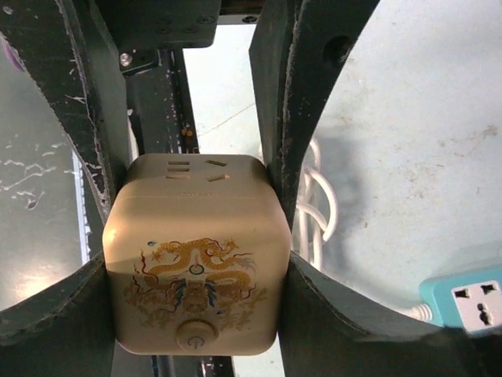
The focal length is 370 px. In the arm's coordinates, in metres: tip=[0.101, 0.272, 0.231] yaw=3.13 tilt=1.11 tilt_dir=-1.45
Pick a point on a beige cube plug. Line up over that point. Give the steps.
Beige cube plug: pixel (196, 241)
Where the gripper would land: (196, 252)
Gap right in the image ≈ 0.011 m
Gap up in the image ≈ -0.001 m
Image right, in the arm's axes = (cos(yaw), sin(yaw)) = (cos(3.13), sin(3.13)) = (-1.000, 0.012)
Image up, in the arm's axes = (-sin(yaw), cos(yaw)) = (-0.012, -1.000)
Move = gap right × image right + gap up × image up = 0.011 × (-1.000, 0.012) + (-0.001) × (-0.012, -1.000) = (-0.011, 0.001) m
Goal = tip + move = (0.101, 0.272) + (-0.011, 0.001) = (0.090, 0.273) m
Distance to move = √((-0.011)² + 0.001²) = 0.011 m
Lined up before moving (within 0.02 m)? 0.011 < 0.02, so yes
